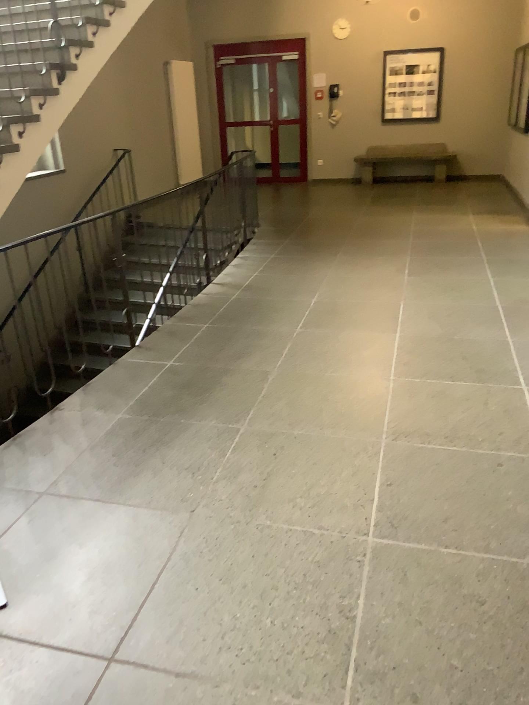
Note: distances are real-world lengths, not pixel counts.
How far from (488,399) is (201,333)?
197 cm

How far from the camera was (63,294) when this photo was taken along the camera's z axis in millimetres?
3373

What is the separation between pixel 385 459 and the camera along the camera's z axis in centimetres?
260

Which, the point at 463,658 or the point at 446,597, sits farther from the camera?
the point at 446,597

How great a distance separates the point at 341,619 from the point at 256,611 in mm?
270

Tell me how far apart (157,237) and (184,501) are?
2.32 meters

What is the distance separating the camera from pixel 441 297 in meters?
4.64

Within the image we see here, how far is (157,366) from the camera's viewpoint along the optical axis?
3639 mm

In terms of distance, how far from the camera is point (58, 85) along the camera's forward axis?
4.17 m

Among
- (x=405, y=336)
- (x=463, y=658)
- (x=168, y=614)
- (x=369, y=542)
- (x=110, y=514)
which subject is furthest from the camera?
(x=405, y=336)

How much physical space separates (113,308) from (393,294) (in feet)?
7.40

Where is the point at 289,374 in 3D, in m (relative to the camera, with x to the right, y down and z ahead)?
(0.15, 0.18, 3.44)

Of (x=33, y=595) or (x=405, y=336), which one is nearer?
(x=33, y=595)

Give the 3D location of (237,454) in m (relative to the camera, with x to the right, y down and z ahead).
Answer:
(-0.12, 0.51, 2.71)

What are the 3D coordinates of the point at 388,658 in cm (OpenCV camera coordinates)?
(36, 91, 169)

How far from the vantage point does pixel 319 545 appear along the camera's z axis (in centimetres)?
212

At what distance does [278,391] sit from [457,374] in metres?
1.04

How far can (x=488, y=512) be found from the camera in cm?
224

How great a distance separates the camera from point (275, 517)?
228 cm

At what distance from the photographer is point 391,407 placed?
9.94 ft

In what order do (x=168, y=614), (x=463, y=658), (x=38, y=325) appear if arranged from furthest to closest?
(x=38, y=325)
(x=168, y=614)
(x=463, y=658)

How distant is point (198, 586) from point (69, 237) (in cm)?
217

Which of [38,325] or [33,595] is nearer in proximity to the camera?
[33,595]
